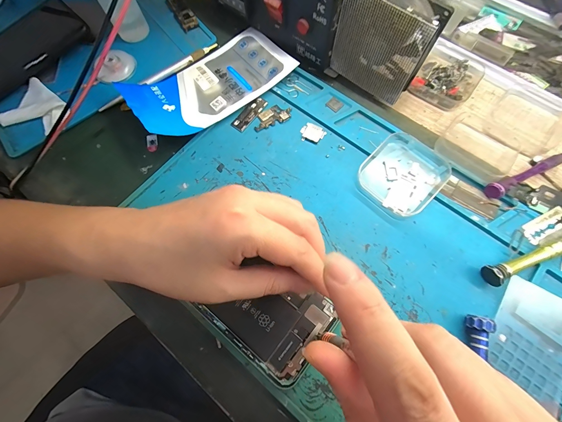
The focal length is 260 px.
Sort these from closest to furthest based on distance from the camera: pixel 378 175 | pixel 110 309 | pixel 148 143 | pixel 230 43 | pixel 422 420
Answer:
pixel 422 420, pixel 378 175, pixel 148 143, pixel 230 43, pixel 110 309

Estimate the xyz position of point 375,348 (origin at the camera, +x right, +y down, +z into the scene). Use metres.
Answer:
(0.029, 0.042, 0.081)

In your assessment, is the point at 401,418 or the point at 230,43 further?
the point at 230,43

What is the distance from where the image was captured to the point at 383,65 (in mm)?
241

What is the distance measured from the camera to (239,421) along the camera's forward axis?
0.19 meters

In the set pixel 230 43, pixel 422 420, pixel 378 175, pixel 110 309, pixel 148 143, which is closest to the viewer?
pixel 422 420

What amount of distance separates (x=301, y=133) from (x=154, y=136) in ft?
0.49

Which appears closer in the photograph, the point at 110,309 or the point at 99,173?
the point at 99,173

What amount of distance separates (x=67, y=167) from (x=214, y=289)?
0.22 m

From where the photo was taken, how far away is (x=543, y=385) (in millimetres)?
187

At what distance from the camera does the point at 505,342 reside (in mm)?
198

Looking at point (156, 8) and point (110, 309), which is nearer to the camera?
point (156, 8)

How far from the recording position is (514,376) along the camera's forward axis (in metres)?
0.19

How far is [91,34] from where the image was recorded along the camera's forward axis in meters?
0.29

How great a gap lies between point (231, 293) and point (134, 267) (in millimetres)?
57

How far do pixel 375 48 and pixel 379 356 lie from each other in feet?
0.81

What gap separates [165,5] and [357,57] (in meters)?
0.25

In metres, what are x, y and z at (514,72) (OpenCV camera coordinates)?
(0.245, -0.145, 0.278)

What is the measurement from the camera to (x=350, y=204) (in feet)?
0.78

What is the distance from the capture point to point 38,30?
0.29 metres

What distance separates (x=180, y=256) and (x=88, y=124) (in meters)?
0.23

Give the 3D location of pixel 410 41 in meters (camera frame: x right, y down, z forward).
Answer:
(0.101, -0.133, 0.207)

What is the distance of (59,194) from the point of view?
250 mm
